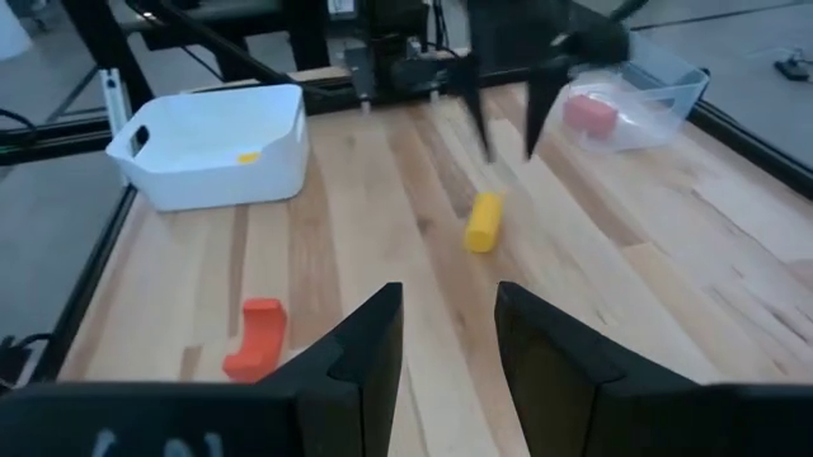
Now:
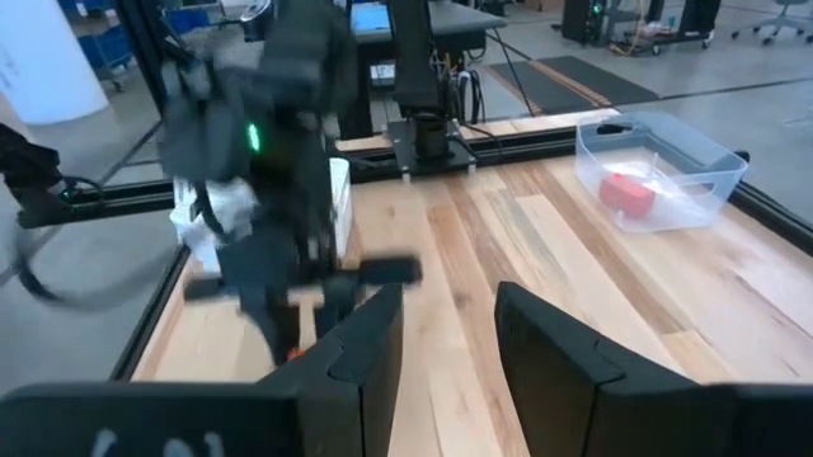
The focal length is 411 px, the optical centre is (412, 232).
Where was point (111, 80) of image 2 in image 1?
[32, 18]
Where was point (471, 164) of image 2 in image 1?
[434, 90]
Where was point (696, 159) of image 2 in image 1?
[658, 78]
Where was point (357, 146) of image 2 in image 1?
[313, 76]
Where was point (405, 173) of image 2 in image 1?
[364, 101]
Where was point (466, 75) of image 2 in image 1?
[429, 3]
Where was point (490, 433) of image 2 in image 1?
[455, 347]
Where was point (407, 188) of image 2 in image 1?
[366, 117]
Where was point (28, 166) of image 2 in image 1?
out of view
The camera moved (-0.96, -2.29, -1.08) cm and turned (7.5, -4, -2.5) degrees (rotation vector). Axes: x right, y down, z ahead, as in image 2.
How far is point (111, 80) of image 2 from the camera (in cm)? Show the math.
Match in image 1: (32, 18)
Lens distortion: small
With the camera's turn undone = (32, 18) rotated by (-7.5, 4, 2.5) degrees = (108, 78)
Disparity in x = 108 - 111 = -3 px, too small to triangulate
Estimated depth ≈ 400.1 cm
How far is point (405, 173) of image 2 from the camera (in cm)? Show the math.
Match in image 1: (364, 101)
Lens distortion: small
With the camera's turn undone = (364, 101) rotated by (-7.5, 4, 2.5) degrees = (398, 157)
Disparity in y = 157 - 173 = -16 px
Pixels from centre = 157 - 232 = -75 px
Depth = (focal length · move down - pixels from centre · move ahead) / disparity = (411 · (-2.29) - (-75) · (-1.08)) / (-16) = (-941.19 - 81) / (-16) = -1022.19 / (-16) = 63.9 cm
